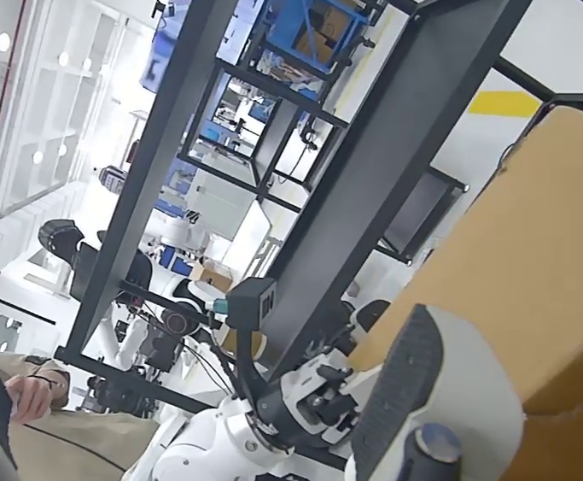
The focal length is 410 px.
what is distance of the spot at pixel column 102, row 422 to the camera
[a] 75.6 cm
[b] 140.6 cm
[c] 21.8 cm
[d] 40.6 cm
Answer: a
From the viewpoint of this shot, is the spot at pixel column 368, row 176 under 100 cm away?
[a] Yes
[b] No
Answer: a
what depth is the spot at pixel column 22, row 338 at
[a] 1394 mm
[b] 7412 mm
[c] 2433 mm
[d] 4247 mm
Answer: d
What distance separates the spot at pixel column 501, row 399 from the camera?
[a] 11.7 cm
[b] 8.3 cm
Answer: b
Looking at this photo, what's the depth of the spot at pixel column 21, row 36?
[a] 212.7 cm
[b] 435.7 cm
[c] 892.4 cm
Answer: b
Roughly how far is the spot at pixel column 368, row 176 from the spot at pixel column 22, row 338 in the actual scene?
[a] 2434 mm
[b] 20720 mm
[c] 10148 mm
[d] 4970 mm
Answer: d
